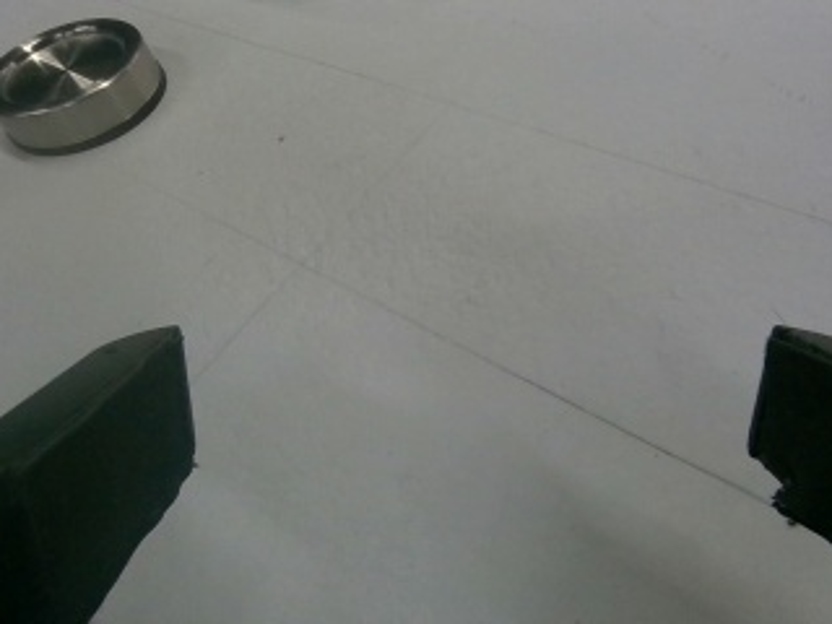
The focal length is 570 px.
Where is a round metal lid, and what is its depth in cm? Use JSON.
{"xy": [71, 84], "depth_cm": 23.5}
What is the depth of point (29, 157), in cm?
24.0
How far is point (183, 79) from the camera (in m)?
0.26
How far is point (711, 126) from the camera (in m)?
0.20
